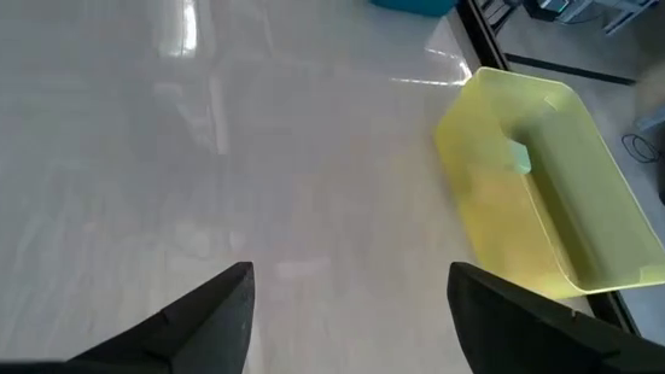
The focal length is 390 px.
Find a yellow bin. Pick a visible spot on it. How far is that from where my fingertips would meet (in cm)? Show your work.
Where the fingertips would meet: pixel (346, 283), depth ~ 10.9 cm
Yellow bin: pixel (553, 181), depth ~ 36.7 cm
Forward = object depth - fingertip depth = 36.7 - 10.9 = 25.8 cm
Right of the fingertips ~ 22.1 cm
Down from the fingertips ~ -5.1 cm
Distance = sqrt(forward**2 + right**2 + down**2) = sqrt(25.8**2 + 22.1**2 + (-5.1)**2) = 34.4 cm
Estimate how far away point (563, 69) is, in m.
2.537
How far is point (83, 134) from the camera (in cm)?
23.6
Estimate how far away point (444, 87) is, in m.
0.398
